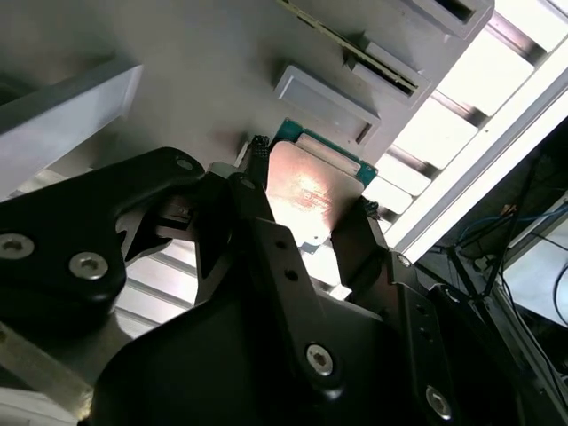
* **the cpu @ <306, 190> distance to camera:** 145 mm
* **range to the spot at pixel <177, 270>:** 278 mm
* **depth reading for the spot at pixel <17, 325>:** 58 mm
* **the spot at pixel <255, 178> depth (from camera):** 119 mm
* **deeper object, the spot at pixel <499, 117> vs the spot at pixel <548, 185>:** the spot at pixel <548, 185>
